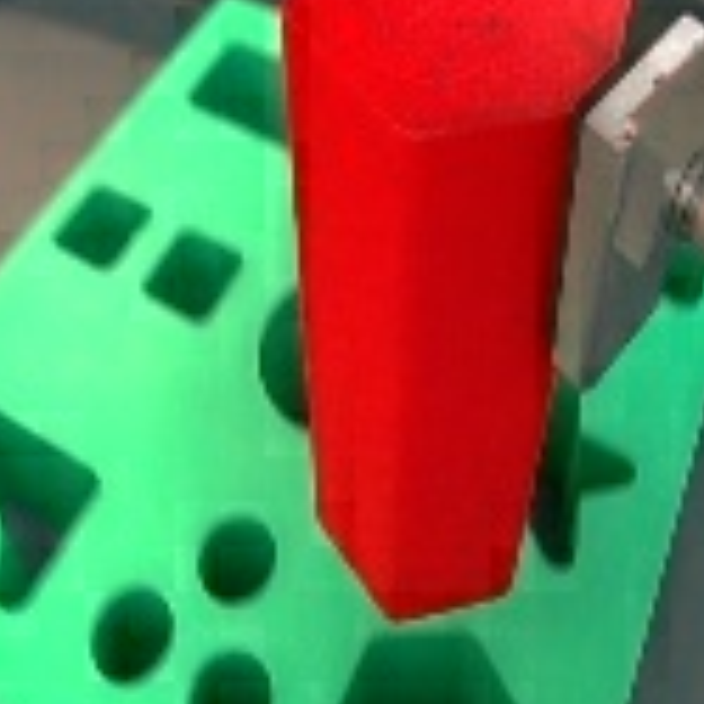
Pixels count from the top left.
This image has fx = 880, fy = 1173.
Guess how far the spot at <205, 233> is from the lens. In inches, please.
12.4 inches
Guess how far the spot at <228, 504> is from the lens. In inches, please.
10.2 inches
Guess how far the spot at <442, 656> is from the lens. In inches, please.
9.7 inches
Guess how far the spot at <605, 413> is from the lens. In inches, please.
10.6 inches
